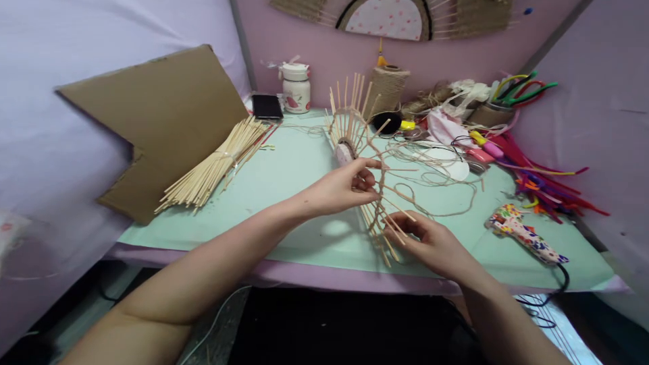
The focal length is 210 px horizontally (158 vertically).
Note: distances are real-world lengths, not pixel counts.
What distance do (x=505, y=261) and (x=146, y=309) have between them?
19.09 inches

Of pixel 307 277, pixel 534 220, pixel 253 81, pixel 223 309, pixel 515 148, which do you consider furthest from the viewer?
pixel 223 309

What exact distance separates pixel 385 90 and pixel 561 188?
46.8 centimetres

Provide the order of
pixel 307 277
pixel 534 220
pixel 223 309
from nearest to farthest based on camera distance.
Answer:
pixel 307 277 < pixel 534 220 < pixel 223 309

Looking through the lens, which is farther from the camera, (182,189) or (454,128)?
(454,128)

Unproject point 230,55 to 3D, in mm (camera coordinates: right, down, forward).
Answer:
(-233, -419, 491)

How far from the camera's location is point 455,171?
48.1 cm

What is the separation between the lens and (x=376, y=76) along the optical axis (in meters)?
0.50

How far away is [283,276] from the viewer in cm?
33.3

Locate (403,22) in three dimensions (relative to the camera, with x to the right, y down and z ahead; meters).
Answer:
(0.181, -0.485, 0.431)

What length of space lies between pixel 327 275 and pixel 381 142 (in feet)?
1.40

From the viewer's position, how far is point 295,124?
1.935ft

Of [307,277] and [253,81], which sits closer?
[307,277]

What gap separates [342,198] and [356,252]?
154 millimetres

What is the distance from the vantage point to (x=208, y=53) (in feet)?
1.30

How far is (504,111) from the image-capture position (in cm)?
54.0

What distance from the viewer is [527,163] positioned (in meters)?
0.48

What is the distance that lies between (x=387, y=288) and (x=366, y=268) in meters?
0.05

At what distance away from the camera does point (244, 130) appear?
0.50 metres

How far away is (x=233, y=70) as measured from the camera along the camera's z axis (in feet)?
1.69

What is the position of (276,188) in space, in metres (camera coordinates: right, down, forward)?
(-0.094, 0.015, 0.429)

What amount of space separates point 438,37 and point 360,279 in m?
0.69
